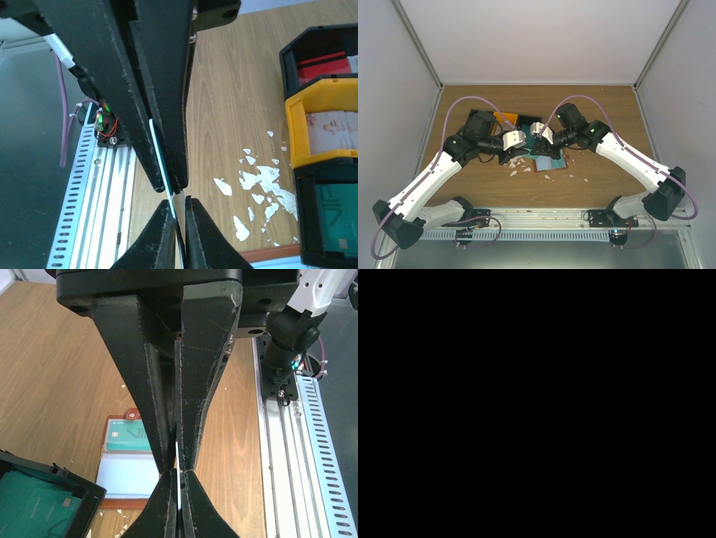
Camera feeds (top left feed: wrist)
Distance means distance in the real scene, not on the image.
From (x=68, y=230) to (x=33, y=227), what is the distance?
0.072 meters

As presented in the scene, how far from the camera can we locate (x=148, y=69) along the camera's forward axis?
68 millimetres

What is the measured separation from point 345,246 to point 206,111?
0.287 metres

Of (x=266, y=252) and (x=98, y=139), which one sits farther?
(x=98, y=139)

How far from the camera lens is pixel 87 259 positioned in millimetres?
333

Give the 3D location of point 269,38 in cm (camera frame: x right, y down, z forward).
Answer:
(20.2, -21.9, 49.0)

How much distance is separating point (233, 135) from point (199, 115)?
78 mm

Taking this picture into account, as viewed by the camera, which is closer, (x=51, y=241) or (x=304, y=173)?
(x=304, y=173)

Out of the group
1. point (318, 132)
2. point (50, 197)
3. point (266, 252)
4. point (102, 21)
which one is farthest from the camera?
point (50, 197)

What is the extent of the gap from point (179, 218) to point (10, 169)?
20.13 inches

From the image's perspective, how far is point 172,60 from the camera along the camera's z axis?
6.8 centimetres

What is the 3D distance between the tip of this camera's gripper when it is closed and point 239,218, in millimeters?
256

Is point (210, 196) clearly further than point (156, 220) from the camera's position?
Yes

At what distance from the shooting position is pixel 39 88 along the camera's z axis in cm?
56.4

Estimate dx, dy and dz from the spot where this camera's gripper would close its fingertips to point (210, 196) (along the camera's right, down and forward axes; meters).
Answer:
(0.048, 0.064, 0.248)

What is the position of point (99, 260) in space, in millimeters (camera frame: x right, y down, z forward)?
(-123, 190, 330)

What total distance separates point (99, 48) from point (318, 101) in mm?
365

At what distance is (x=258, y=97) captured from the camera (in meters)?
0.418

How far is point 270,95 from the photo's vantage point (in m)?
0.414

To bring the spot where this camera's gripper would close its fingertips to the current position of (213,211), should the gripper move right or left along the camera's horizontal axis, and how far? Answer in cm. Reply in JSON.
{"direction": "right", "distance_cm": 5.0}

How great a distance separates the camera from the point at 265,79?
0.435 m

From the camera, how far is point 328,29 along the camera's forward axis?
0.365 meters

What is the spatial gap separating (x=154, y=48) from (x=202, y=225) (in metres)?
0.056

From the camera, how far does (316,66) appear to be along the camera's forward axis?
15.85 inches

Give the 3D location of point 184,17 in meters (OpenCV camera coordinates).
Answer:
(0.001, -0.034, 0.063)

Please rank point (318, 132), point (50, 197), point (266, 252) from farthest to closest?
point (50, 197)
point (318, 132)
point (266, 252)

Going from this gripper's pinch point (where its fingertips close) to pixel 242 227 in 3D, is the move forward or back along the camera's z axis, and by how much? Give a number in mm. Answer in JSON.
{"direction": "forward", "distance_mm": 218}
